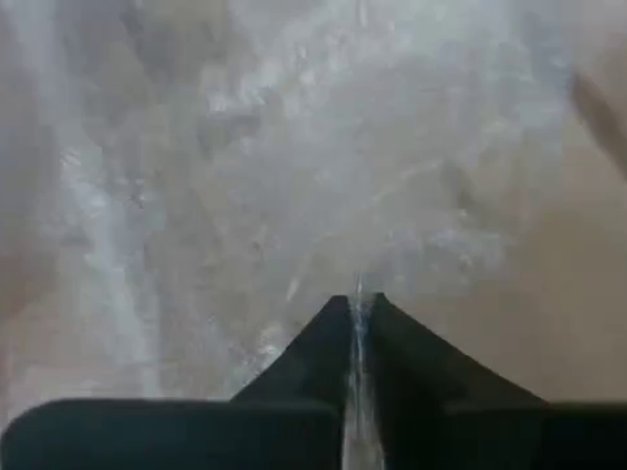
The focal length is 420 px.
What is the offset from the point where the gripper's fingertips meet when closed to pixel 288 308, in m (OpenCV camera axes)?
(-0.018, 0.007, 0.043)

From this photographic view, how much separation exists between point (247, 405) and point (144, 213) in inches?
5.68

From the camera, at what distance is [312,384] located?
6.1cm

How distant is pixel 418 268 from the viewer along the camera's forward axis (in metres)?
0.15

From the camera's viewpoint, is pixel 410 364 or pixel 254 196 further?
pixel 254 196

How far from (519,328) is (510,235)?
0.03 metres

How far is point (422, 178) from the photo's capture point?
15.8 cm

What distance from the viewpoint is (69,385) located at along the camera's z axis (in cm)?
15.2

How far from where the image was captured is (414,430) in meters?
0.07

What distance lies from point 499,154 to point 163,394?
149 mm

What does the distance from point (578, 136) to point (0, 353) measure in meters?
0.23

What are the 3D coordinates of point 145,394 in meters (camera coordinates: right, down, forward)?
(-0.060, 0.057, 0.149)

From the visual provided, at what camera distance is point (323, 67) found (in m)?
0.17

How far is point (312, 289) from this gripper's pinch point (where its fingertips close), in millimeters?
45

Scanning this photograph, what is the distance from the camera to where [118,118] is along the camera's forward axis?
0.569 ft

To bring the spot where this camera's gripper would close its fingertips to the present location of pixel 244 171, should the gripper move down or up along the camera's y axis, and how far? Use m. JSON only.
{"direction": "up", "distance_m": 0.044}

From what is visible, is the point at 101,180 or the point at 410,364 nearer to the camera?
the point at 410,364

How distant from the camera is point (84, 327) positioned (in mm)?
156

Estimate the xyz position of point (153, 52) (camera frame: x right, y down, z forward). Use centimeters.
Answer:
(-6.8, -7.7, 17.8)

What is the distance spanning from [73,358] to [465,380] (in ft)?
0.48

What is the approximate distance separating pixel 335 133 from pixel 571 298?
0.335ft

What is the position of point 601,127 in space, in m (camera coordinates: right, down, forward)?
(0.107, -0.040, 0.157)

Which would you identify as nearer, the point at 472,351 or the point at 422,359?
the point at 422,359

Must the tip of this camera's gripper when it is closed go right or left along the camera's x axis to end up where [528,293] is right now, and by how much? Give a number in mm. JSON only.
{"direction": "right", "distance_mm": 65}

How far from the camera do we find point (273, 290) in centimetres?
15.4
